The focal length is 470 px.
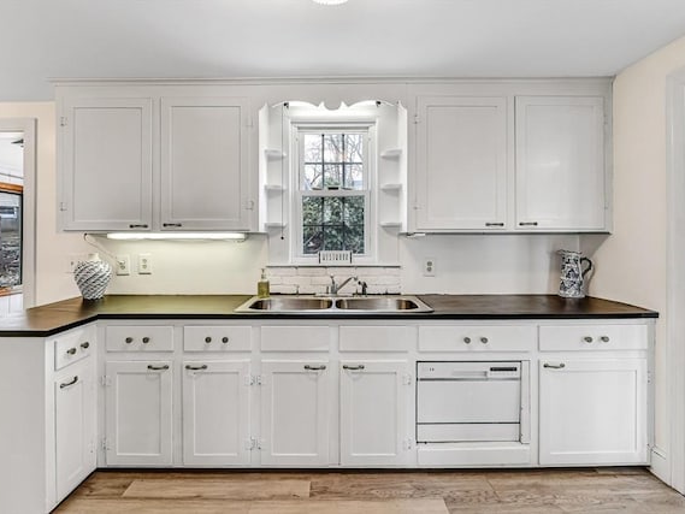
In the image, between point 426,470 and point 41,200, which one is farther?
point 41,200

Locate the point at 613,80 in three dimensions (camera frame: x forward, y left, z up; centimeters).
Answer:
(287, -166, 108)

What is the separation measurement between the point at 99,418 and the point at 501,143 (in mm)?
2777

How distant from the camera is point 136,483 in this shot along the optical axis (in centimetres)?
239

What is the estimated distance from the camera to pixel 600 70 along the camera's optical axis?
2.77 metres

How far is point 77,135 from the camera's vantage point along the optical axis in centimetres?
284

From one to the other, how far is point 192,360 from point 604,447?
2265 mm

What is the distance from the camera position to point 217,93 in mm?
2848

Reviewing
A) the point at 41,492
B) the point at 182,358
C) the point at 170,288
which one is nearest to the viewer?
the point at 41,492

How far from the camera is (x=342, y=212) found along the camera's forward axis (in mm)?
3293

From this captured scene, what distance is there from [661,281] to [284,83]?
2394 mm

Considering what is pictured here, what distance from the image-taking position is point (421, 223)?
287 cm

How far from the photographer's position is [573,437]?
251cm

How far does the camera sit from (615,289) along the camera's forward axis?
2873 mm

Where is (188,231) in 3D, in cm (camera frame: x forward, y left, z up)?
(286, 95, 16)

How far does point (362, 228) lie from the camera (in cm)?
329

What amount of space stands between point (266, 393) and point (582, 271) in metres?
2.21

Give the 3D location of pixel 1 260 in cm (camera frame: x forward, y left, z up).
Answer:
(542, 399, -4)

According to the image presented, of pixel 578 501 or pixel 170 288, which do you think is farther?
pixel 170 288

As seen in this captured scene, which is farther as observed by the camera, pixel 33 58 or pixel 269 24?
pixel 33 58

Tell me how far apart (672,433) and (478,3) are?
7.60 feet

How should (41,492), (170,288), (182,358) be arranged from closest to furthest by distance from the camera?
(41,492) → (182,358) → (170,288)

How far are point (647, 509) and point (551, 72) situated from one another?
2.38m
